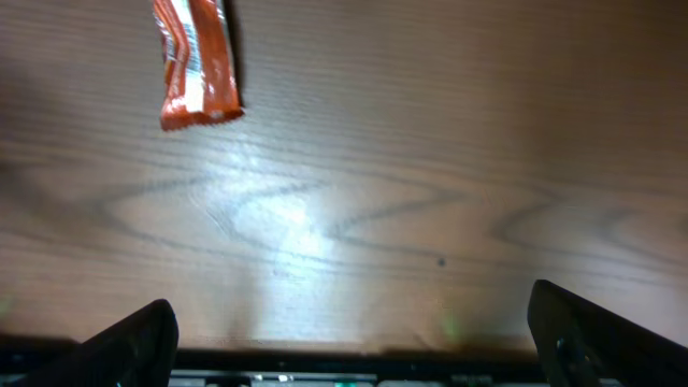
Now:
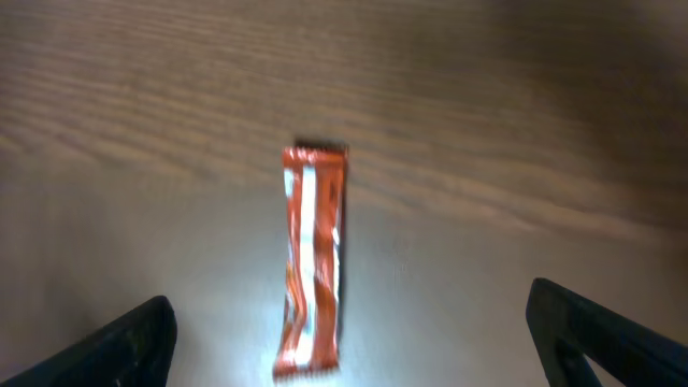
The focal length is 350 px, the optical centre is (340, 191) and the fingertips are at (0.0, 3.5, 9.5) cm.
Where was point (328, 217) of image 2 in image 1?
out of view
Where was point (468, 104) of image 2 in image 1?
out of view
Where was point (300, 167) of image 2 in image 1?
out of view
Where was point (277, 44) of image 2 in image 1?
out of view
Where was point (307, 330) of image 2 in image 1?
[192, 65]
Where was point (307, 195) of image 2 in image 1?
out of view
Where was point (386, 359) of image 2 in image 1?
[298, 103]
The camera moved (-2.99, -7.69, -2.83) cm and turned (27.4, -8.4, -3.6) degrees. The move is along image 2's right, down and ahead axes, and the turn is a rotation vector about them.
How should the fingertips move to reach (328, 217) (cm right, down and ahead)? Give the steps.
In image 1: out of view, so can't triangulate
Estimated depth: about 27.0 cm
Right of the camera = (x - centre x) * depth / focal length = (328 - 340) * 27.0 / 350 = -0.9 cm
Down from the camera = (y - centre y) * depth / focal length = (217 - 191) * 27.0 / 350 = 2.0 cm
From the fingertips = (right, down, depth) - fingertips = (-0.9, 2.0, 27.0) - (0.0, 3.5, 9.5) = (-0.9, -1.5, 17.5) cm
Between the fingers? no
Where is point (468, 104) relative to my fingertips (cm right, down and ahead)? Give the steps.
In image 1: out of view, so can't triangulate
Estimated depth: about 27.1 cm
Right of the camera = (x - centre x) * depth / focal length = (468 - 340) * 27.1 / 350 = 9.9 cm
Down from the camera = (y - centre y) * depth / focal length = (104 - 191) * 27.1 / 350 = -6.7 cm
From the fingertips = (right, down, depth) - fingertips = (9.9, -6.7, 27.1) - (0.0, 3.5, 9.5) = (9.9, -10.2, 17.6) cm
Between the fingers? no
